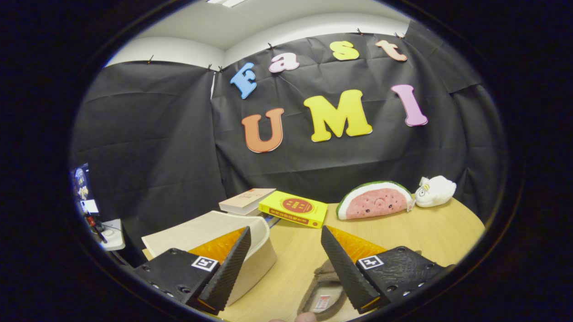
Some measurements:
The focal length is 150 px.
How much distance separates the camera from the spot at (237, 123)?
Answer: Roughly 104.3 cm.
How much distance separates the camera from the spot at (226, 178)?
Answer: Roughly 109.2 cm.
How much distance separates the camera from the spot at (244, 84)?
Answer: Roughly 98.9 cm.
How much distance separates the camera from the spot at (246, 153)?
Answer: Roughly 102.0 cm.
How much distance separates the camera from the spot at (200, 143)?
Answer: Roughly 98.5 cm.
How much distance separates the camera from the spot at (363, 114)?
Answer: Roughly 69.8 cm.
